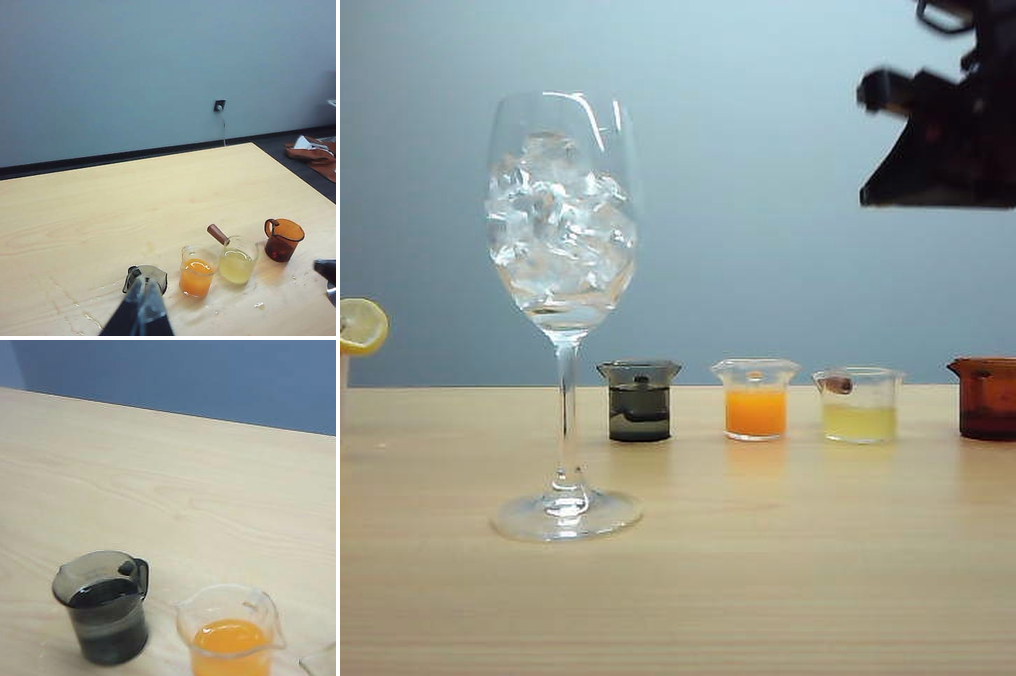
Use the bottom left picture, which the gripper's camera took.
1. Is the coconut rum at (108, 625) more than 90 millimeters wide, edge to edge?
no
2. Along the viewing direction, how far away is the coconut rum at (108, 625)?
I'd estimate 0.309 meters.
